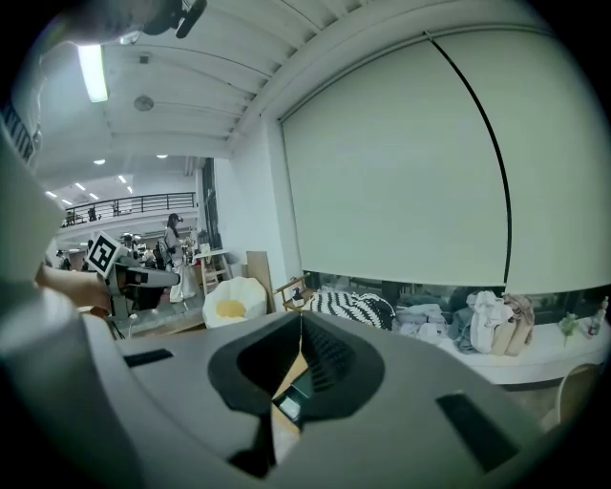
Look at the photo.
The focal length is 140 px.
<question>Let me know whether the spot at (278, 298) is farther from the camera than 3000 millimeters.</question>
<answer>no</answer>
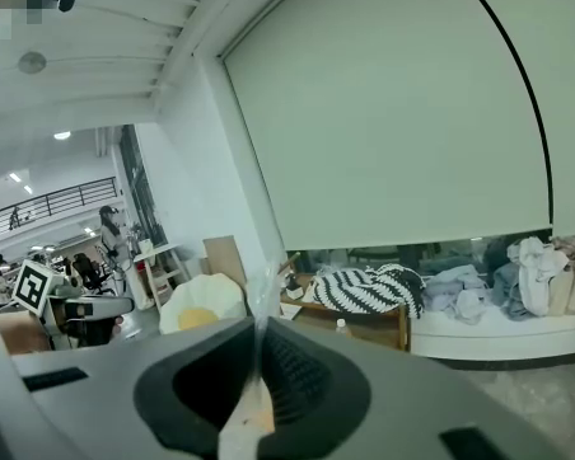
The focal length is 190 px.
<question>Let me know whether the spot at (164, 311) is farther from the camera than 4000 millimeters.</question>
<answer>no</answer>
